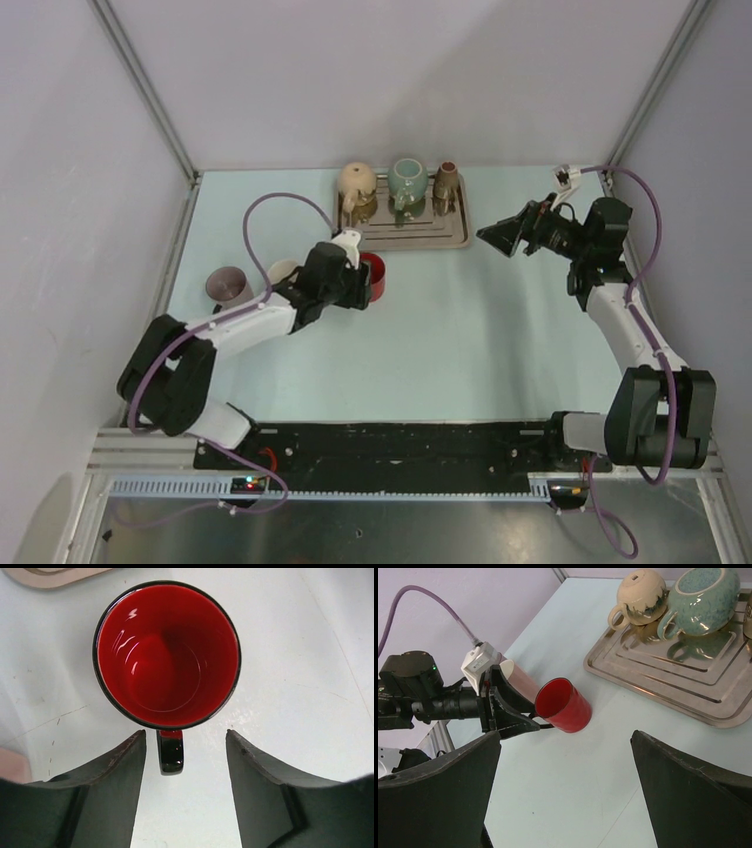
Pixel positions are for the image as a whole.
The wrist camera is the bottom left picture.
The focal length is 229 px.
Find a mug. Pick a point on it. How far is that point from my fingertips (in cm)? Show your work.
Where the fingertips would meet: at (185, 737), depth: about 14.9 cm
Mug: at (169, 655), depth: about 19.9 cm
Forward = object depth - fingertip depth = 19.9 - 14.9 = 5.0 cm
Right of the fingertips: about -1.5 cm
Down from the fingertips: about -6.5 cm
Straight-line distance = sqrt(forward^2 + right^2 + down^2) = sqrt(5.0^2 + (-1.5)^2 + (-6.5)^2) = 8.3 cm
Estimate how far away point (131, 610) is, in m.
0.142
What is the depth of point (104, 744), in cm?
20.7
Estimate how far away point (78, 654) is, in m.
0.203
